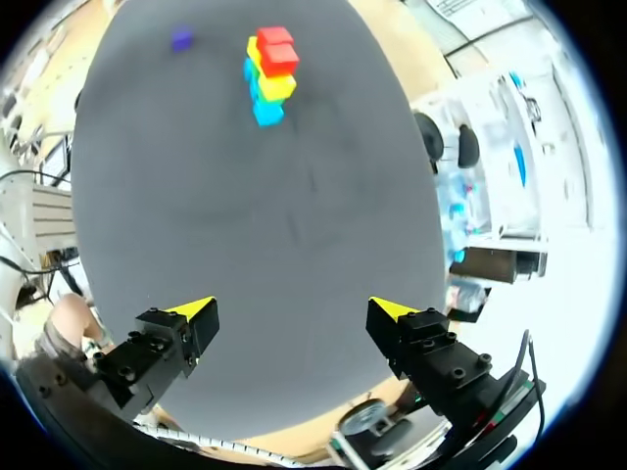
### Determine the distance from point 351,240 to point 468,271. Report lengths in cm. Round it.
165

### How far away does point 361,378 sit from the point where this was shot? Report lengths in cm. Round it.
33

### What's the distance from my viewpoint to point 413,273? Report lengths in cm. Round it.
35

